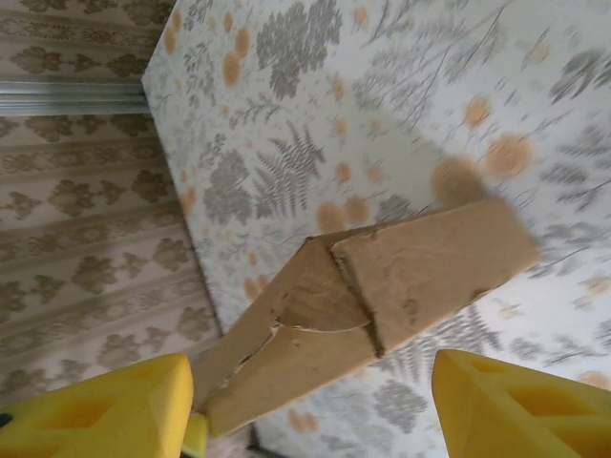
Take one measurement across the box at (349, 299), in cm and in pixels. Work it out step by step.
Real span ≈ 5.8 cm
Edge pixels: (314, 238), (382, 356)
Span in the image = sqrt((382 - 314)^2 + (356 - 238)^2) = 136 px
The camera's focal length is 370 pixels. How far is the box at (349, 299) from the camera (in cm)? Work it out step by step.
Depth = focal length * real span / span in the image = 370 * 5.8 / 136 = 15.8 cm
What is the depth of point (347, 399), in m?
0.44
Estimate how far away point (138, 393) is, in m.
0.07
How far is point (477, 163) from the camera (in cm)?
26.9
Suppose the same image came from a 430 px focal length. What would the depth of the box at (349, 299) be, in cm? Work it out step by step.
Depth = focal length * real span / span in the image = 430 * 5.8 / 136 = 18.3 cm
